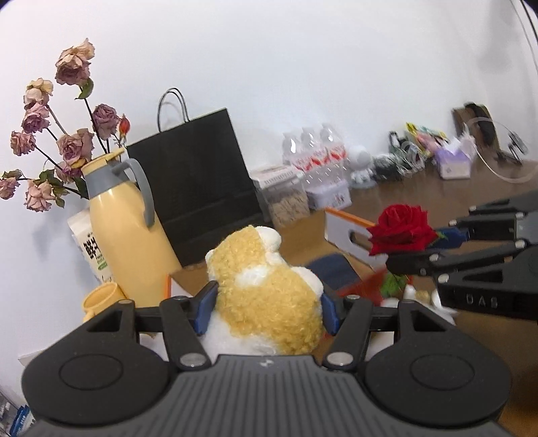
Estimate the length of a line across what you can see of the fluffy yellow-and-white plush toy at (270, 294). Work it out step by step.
True size ≈ 5.2 cm
Endpoints: (218, 293), (321, 295)
Apparent size = √((321 - 218)² + (295 - 293)²) = 103 px
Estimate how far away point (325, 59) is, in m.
0.656
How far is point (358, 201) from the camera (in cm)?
65.0
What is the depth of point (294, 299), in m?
0.113
